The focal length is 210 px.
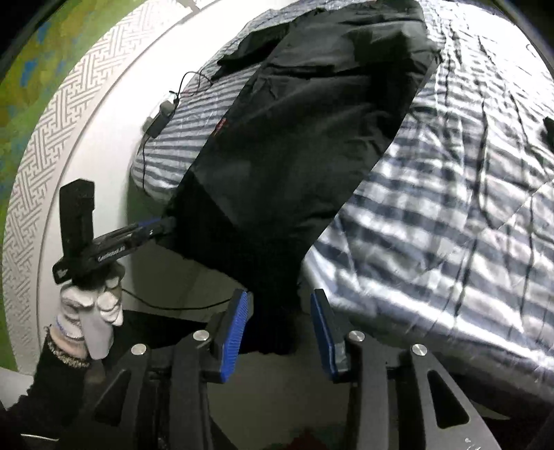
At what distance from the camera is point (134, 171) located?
476 millimetres

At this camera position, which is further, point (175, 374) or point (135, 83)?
point (135, 83)

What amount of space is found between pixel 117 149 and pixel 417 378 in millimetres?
720

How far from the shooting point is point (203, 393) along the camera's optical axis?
4.9 cm

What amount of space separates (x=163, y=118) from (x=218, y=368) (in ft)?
2.07

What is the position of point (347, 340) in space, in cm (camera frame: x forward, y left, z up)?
(7.1, -2.6, -3.9)

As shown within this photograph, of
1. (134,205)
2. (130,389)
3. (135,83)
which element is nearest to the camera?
(130,389)

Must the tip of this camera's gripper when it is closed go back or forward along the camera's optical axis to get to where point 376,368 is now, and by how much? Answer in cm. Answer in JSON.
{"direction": "back", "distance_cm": 7.5}

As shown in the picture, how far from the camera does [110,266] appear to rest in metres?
0.22

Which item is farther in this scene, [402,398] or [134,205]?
[134,205]

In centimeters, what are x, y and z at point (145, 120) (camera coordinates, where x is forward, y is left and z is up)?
(48.4, 40.0, 35.8)

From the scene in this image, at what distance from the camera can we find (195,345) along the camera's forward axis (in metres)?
0.07

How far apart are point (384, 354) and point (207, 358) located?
63 millimetres

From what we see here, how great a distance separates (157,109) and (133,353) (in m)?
0.70

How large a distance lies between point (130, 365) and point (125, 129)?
0.66 meters

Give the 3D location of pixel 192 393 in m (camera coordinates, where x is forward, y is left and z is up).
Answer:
(0.046, 0.025, -0.045)

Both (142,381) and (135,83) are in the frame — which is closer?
(142,381)

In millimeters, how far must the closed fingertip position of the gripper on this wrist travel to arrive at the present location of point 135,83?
689

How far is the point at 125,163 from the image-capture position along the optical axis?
0.50 meters

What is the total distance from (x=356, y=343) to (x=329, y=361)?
0.01 metres

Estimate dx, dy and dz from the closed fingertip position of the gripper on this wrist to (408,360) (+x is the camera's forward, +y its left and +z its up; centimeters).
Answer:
(-7.1, -4.7, -0.8)

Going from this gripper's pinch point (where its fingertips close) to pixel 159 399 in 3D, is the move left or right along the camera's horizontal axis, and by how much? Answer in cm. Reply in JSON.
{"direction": "left", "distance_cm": 4.1}

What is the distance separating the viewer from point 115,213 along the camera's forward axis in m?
0.53

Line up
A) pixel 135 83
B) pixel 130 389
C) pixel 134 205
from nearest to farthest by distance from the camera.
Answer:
1. pixel 130 389
2. pixel 135 83
3. pixel 134 205

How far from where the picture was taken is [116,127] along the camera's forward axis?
41.6 centimetres

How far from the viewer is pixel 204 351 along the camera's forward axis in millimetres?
68

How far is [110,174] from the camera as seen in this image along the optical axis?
1.536 feet
